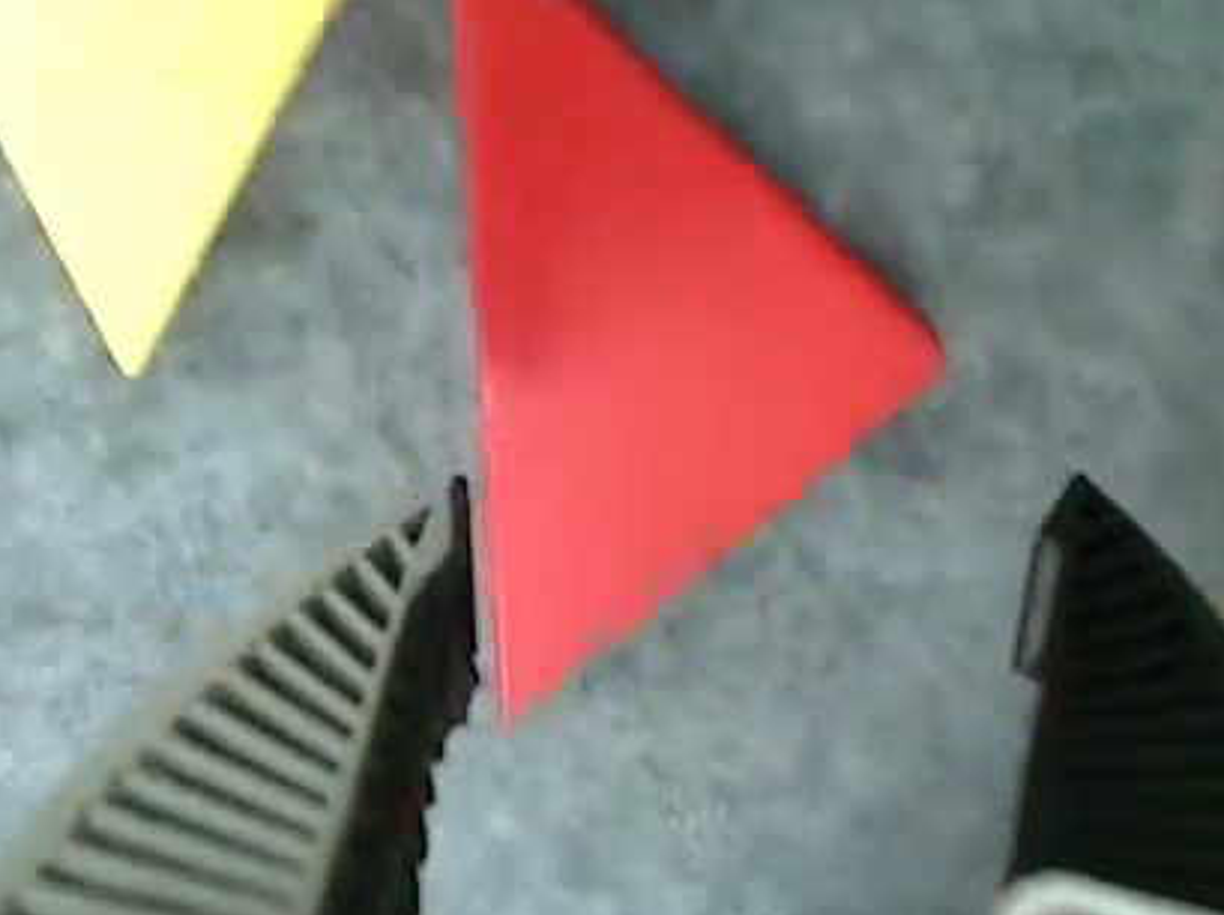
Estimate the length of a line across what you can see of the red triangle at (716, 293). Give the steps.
Actual size ≈ 4.2 cm
Edge pixels: (476, 306), (880, 285)
Size in the image = √((880 - 476)² + (306 - 285)²) = 405 px
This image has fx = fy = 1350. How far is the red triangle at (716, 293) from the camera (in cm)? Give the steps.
Depth = focal length × actual size / size in the image = 1350 × 4.2 / 405 = 14.0 cm
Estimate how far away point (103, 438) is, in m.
0.15
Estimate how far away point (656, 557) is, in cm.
15.7
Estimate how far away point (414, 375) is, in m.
0.15
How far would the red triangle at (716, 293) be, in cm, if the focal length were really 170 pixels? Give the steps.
Depth = focal length × actual size / size in the image = 170 × 4.2 / 405 = 1.8 cm
